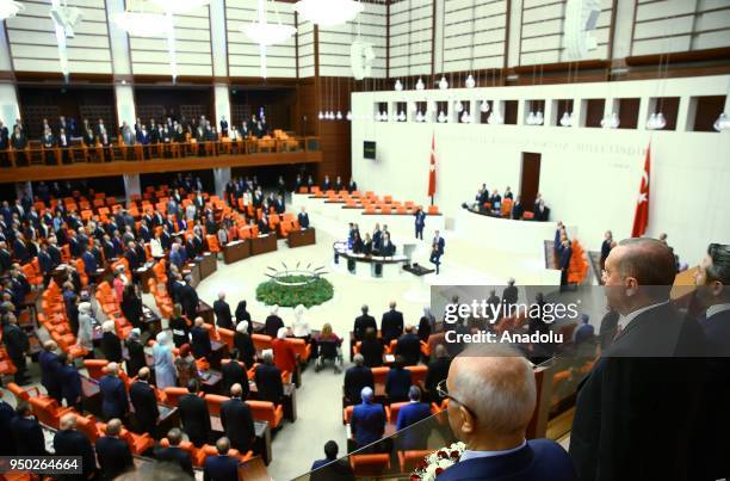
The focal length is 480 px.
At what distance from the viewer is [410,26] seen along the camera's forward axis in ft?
78.3

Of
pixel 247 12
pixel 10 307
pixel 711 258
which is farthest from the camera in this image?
pixel 247 12

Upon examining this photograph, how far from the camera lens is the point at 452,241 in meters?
17.4

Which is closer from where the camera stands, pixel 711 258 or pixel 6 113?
pixel 711 258

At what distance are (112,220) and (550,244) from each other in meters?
14.0

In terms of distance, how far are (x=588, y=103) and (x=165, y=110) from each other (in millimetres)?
19692

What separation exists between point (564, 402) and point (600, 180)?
12576mm

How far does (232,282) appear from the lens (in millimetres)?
13773

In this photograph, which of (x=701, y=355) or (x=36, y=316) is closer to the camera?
(x=701, y=355)

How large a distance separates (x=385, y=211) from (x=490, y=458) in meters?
17.1

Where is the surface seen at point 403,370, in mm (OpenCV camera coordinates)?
(539, 1807, 6656)

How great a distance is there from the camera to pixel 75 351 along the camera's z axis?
8.49 metres

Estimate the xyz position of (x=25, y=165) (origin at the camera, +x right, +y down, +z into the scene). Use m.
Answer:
(-12.28, -2.72, 17.33)

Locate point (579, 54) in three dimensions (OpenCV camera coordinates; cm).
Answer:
(438, -381, 980)

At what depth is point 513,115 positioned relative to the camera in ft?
62.0

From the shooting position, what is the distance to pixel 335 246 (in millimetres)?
15328

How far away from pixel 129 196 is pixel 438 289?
1516 cm

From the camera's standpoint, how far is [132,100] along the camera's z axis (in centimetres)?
2216

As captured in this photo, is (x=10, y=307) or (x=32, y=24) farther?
(x=32, y=24)

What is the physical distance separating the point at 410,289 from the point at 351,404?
22.0ft

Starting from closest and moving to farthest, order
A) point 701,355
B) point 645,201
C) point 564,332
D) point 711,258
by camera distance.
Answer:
point 701,355, point 711,258, point 564,332, point 645,201

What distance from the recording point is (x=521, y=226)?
15742 mm

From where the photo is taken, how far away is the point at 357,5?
8273 mm
